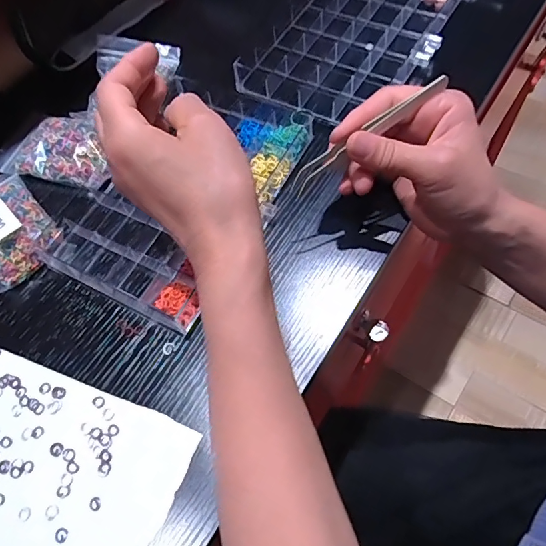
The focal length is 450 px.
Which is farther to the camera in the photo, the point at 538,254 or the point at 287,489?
the point at 538,254

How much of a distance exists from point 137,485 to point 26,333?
0.483 feet

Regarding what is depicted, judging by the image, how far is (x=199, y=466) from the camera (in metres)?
0.28

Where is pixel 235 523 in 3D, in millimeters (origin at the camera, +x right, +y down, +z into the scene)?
(-20, 128, 222)

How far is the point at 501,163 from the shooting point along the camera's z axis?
125.3 centimetres

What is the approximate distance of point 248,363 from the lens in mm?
233

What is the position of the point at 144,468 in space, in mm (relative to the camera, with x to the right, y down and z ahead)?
(-83, 126, 280)

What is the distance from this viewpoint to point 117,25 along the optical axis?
49.9 centimetres

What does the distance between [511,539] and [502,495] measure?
4.4cm

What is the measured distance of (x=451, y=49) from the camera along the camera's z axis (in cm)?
51.7

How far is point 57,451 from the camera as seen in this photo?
28.6cm

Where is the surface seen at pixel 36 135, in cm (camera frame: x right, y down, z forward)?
(-21.7, -12.5, 41.4)

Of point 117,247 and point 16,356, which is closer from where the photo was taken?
point 16,356

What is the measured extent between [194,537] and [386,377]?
0.84 metres

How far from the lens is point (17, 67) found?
0.44 m

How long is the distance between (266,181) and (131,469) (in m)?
0.24

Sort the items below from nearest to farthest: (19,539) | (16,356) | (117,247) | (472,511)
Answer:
(19,539)
(16,356)
(117,247)
(472,511)

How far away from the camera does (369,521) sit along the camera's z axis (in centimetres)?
47.9

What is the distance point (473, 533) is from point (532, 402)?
702mm

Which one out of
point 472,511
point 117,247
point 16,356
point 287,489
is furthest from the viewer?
point 472,511

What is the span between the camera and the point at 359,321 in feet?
1.28

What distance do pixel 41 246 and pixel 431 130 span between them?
30.1cm

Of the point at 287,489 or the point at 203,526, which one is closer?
the point at 287,489
